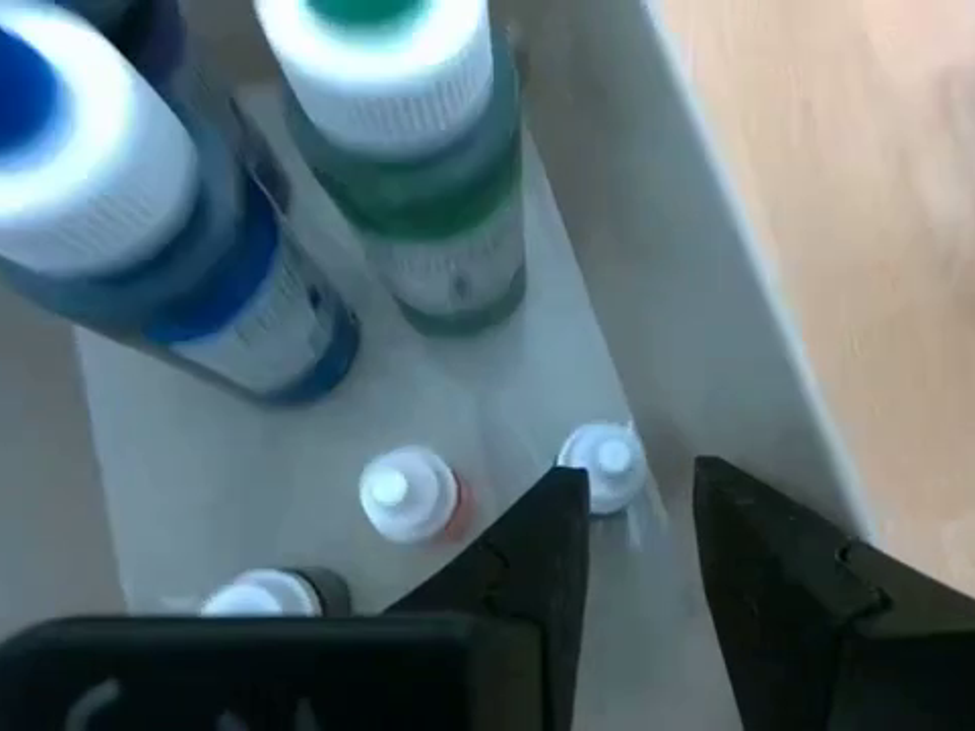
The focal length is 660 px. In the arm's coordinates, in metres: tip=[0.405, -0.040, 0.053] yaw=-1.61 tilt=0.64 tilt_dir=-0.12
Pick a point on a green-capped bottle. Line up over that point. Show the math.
Green-capped bottle: pixel (417, 143)
Where the gripper would land: (615, 502)
Error right in the image ≈ -0.034 m
Error up in the image ≈ 0.041 m
Image right, in the arm's axes = (cos(yaw), sin(yaw)) = (cos(-1.61), sin(-1.61)) = (-0.039, -0.999)
Image up, in the arm's axes = (-sin(yaw), cos(yaw)) = (0.999, -0.039)
Move = error right × image right + error up × image up = -0.034 × (-0.039, -0.999) + 0.041 × (0.999, -0.039) = (0.042, 0.032) m
Target = tip + move = (0.405, -0.040) + (0.042, 0.032) = (0.447, -0.008) m
Distance to move = √(0.042² + 0.032²) = 0.053 m
Lined up before the move (within 0.02 m)? 0.053 ≥ 0.02, so no
